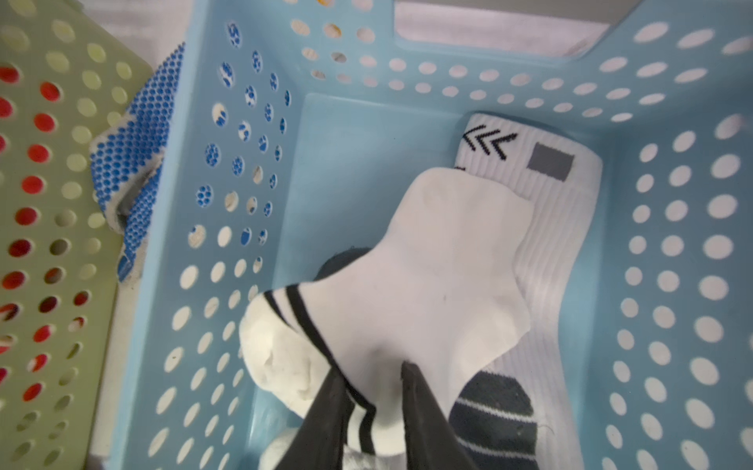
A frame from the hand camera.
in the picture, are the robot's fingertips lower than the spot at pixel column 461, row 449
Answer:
no
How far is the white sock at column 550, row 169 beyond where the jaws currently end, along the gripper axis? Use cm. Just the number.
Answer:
8
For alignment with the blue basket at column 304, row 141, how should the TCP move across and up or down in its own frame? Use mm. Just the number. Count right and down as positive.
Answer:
[-44, -60]
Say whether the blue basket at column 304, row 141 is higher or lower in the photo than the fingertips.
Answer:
higher
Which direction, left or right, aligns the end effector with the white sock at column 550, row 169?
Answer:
right
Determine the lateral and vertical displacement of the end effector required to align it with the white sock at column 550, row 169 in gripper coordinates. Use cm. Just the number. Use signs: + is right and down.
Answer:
[10, -5]
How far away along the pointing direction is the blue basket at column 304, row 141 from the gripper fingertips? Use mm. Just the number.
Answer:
110
